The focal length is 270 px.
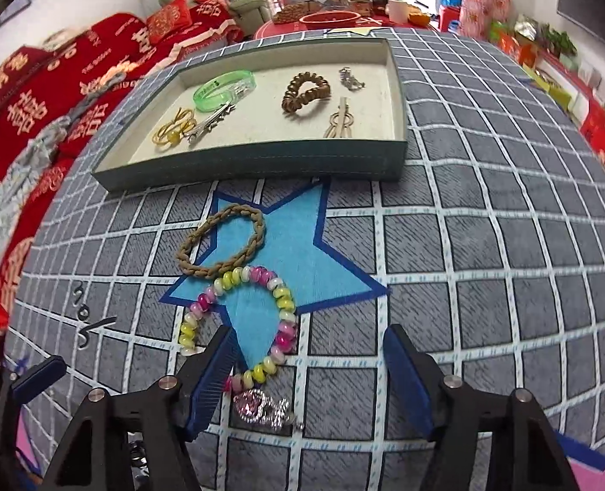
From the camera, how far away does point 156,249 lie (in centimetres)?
17.5

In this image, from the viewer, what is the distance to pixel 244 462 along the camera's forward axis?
0.10 meters

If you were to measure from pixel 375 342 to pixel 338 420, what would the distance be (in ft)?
0.14

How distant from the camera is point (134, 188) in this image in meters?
0.22

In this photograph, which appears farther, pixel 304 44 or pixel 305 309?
pixel 304 44

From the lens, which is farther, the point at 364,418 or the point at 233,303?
the point at 233,303

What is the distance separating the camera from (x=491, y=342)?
104 mm

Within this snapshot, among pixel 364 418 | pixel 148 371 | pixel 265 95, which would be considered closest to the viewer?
pixel 364 418

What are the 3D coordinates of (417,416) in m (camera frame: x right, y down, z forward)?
(0.037, 0.054, 0.065)

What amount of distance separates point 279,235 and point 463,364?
12.5 centimetres

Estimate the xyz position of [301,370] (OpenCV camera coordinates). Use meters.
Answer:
(-0.001, 0.061, 0.119)

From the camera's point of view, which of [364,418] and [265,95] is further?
[265,95]

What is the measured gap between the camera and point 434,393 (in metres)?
0.07

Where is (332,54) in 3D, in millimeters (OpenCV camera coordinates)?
(33, -229, 254)

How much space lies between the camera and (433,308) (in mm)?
120

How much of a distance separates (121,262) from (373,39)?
0.34 metres

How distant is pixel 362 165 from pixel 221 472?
0.19 m

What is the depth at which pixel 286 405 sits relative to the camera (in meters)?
0.11

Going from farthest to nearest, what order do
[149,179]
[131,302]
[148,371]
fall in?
[149,179] → [131,302] → [148,371]

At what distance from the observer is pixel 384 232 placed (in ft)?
0.48

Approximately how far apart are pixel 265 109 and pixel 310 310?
192mm

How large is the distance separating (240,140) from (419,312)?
0.19 metres

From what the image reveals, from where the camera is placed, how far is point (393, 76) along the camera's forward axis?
0.20 m
